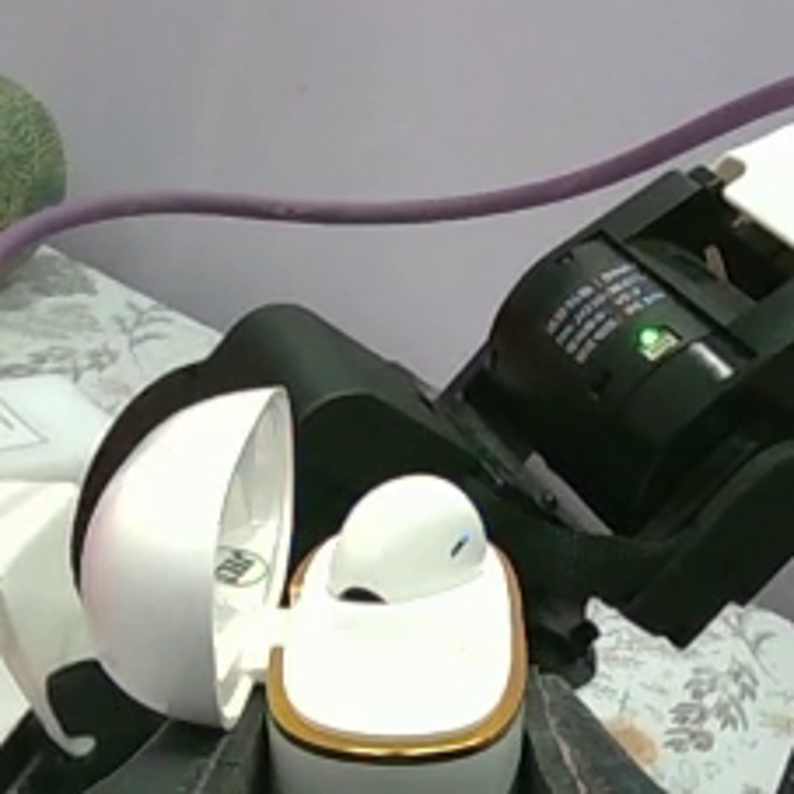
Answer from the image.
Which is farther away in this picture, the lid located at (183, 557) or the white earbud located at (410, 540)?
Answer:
The white earbud.
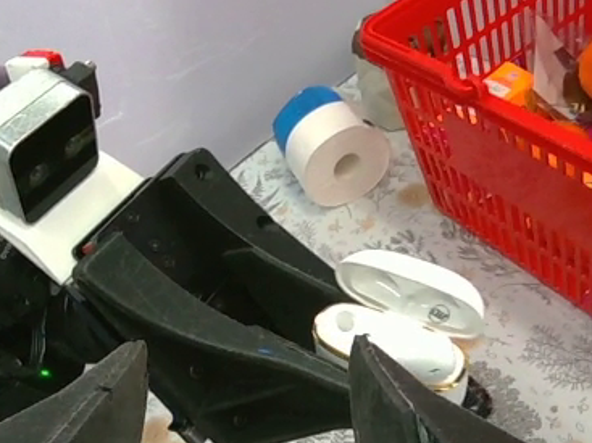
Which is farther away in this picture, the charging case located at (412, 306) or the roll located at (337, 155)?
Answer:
The roll.
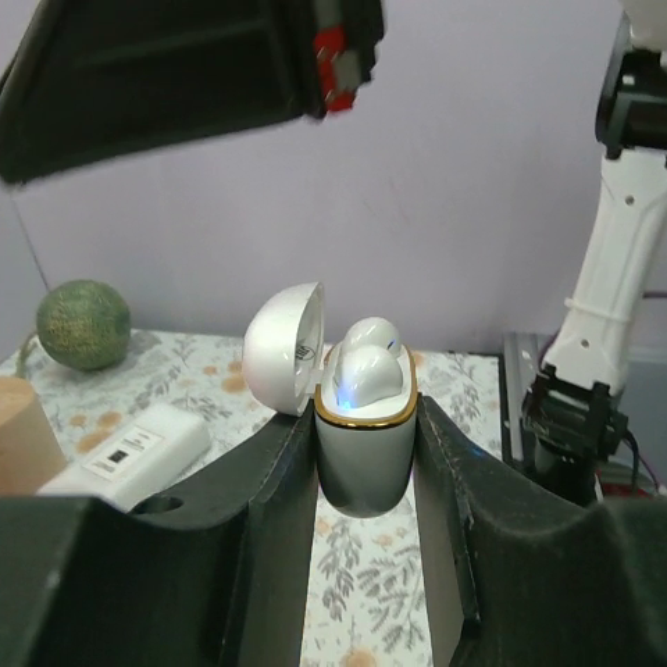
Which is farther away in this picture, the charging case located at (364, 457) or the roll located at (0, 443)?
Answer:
The roll.
